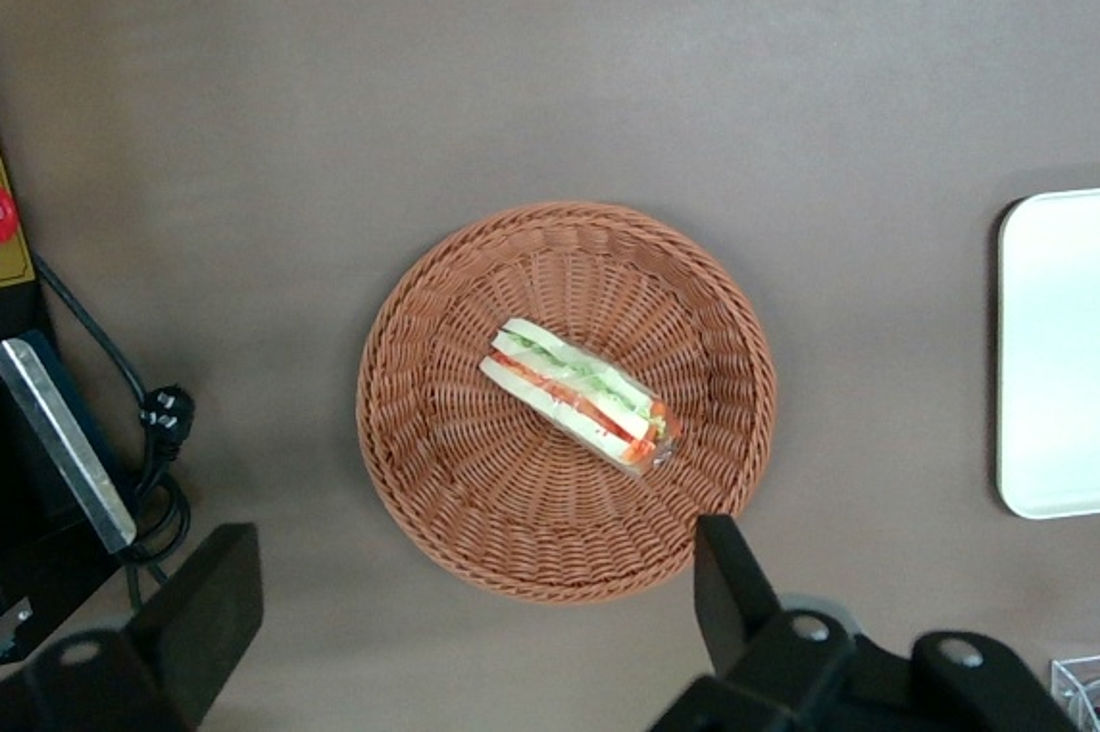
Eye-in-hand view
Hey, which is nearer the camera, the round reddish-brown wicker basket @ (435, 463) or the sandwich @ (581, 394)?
The sandwich.

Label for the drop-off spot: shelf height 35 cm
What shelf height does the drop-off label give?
35 cm

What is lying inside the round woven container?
A wrapped sandwich

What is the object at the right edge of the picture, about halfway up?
It is a flat white object with rounded corners, like a tray, partly cut off by the edge of the picture.

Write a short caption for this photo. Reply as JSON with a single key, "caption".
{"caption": "A wrapped sandwich in a round wicker basket, seen from above between two black gripper fingers"}

